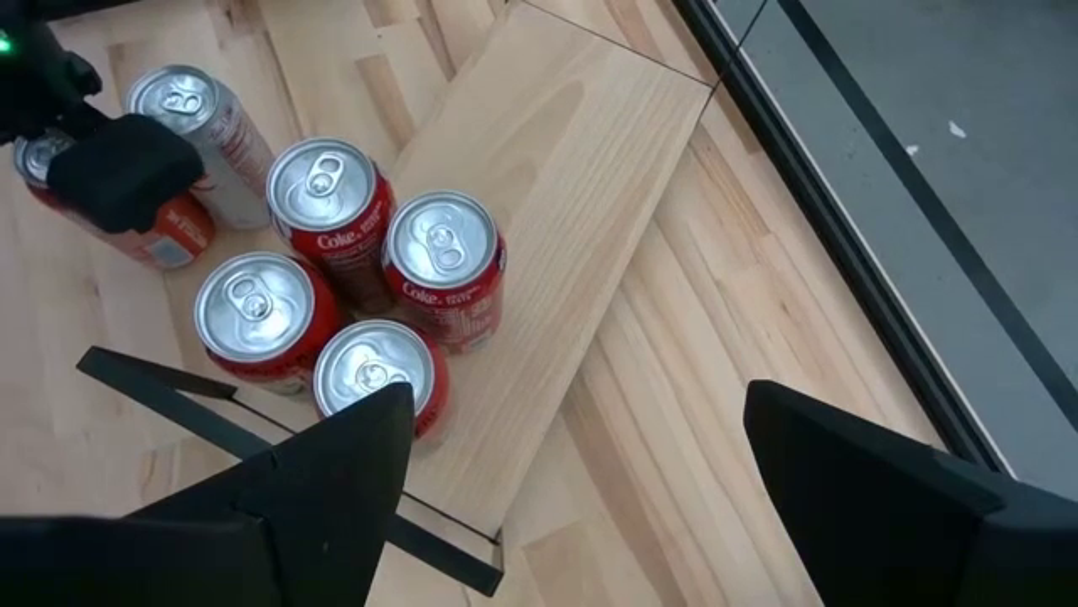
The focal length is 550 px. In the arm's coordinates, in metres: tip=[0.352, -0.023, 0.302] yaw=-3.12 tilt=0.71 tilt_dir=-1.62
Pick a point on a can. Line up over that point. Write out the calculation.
Can: pixel (443, 258)
Where the gripper would land: (527, 479)
Offset right in the image ≈ -0.049 m
Offset up in the image ≈ 0.097 m
Image right, in the arm's axes = (cos(yaw), sin(yaw)) = (cos(-3.12), sin(-3.12)) = (-1.000, -0.022)
Image up, in the arm's axes = (-sin(yaw), cos(yaw)) = (0.022, -1.000)
Move = offset right * image right + offset up * image up = -0.049 * (-1.000, -0.022) + 0.097 * (0.022, -1.000) = (0.051, -0.096) m
Target = tip + move = (0.352, -0.023) + (0.051, -0.096) = (0.403, -0.119) m
Distance to move = sqrt(0.051^2 + (-0.096)^2) = 0.109 m
Lined up already (within 0.02 m)? 0.109 >= 0.02, so no
